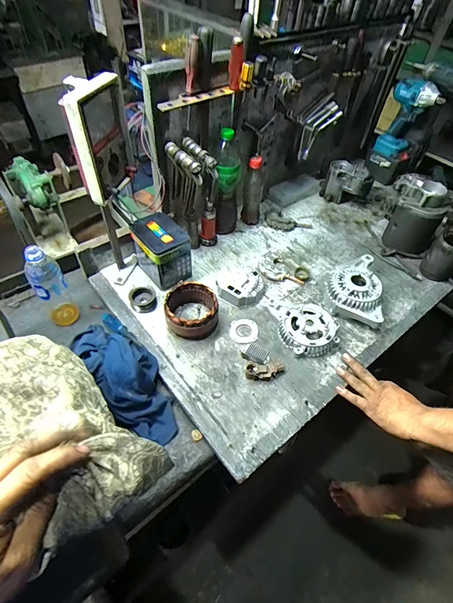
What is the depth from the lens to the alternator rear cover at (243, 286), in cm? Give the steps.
Edge pixels: (216, 287), (265, 287)
Real span parallel to the image plane ~ 11.6 cm
Apparent span = 265 - 216 = 49 px
Focal length ~ 330 px
Distance = focal length * real span / apparent span = 330 * 11.6 / 49 = 78.1 cm
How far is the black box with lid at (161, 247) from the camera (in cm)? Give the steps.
Edge pixels: (145, 216), (179, 283)
Real span parallel to the image plane ~ 17.8 cm
Apparent span = sqrt((179 - 145)**2 + (283 - 216)**2) = 75 px
Distance = focal length * real span / apparent span = 330 * 17.8 / 75 = 78.3 cm
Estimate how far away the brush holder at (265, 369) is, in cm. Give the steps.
Edge pixels: (244, 371), (284, 369)
Real span parallel to the image plane ~ 8.0 cm
Apparent span = sqrt((284 - 244)**2 + (371 - 369)**2) = 40 px
Distance = focal length * real span / apparent span = 330 * 8.0 / 40 = 66.0 cm
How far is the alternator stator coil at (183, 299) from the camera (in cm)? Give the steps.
Edge pixels: (191, 281), (191, 340)
Real span parallel to the image plane ~ 12.7 cm
Apparent span = 340 - 281 = 59 px
Distance = focal length * real span / apparent span = 330 * 12.7 / 59 = 71.0 cm
